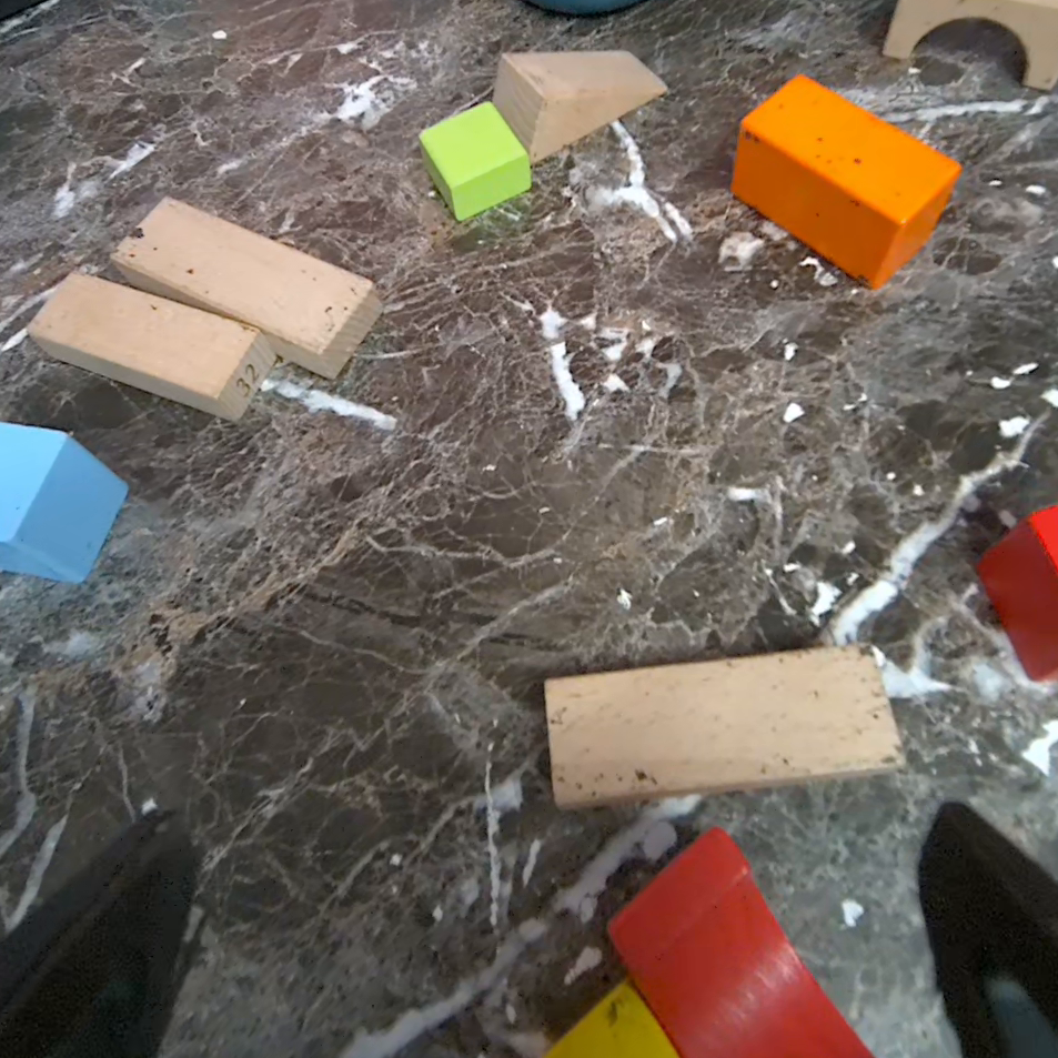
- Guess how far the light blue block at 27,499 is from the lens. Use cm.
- Close to 18.7 cm.
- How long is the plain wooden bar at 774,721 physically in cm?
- Probably 7.5 cm.
